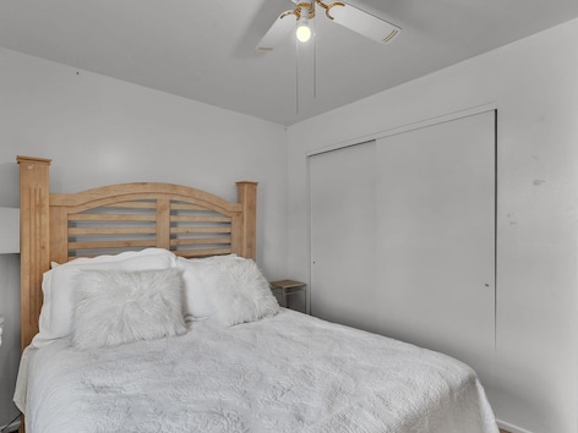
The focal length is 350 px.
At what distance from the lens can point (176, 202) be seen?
2.93 meters

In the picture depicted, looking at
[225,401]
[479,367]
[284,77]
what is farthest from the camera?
[284,77]

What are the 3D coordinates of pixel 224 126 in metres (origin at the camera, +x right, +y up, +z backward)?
(-0.60, 0.85, -3.35)

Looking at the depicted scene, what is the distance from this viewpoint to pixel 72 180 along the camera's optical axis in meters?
2.52

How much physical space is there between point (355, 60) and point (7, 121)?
2303mm

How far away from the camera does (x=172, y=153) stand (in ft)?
9.85

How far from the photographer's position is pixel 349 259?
10.5 feet

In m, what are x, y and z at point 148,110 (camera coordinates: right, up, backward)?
(-1.13, 0.85, -2.88)

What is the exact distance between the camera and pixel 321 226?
137 inches

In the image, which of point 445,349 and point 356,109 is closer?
point 445,349

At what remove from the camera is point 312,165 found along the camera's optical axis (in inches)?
142

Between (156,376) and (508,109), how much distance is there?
2.48 meters

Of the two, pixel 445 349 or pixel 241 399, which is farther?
pixel 445 349

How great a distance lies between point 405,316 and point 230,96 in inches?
92.6

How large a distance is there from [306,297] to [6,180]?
8.61 ft

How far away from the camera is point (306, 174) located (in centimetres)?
364

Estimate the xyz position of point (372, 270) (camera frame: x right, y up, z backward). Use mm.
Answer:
(745, -485, -2998)

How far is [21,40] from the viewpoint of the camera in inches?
87.5

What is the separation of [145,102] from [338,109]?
1688 mm

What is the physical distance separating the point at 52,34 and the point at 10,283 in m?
1.55

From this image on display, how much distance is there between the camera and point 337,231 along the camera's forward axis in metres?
3.32

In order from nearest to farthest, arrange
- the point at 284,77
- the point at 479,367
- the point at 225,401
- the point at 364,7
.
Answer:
the point at 225,401, the point at 364,7, the point at 479,367, the point at 284,77

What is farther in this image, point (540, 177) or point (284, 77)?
point (284, 77)
